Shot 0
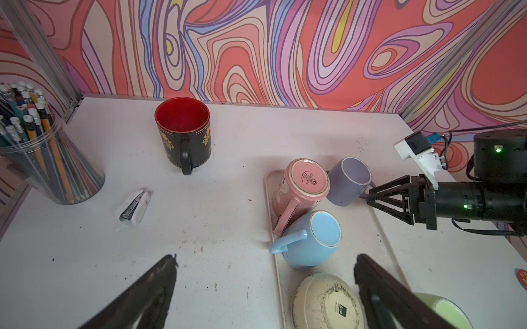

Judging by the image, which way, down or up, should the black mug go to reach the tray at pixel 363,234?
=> Down.
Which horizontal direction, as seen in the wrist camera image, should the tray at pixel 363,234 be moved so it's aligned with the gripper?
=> Left.
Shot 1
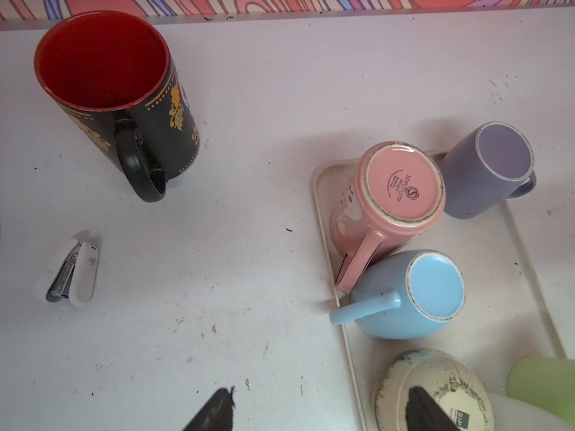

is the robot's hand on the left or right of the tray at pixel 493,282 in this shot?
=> Left.
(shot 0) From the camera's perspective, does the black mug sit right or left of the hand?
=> Left.
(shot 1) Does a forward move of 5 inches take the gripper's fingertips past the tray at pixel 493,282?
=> Nope.
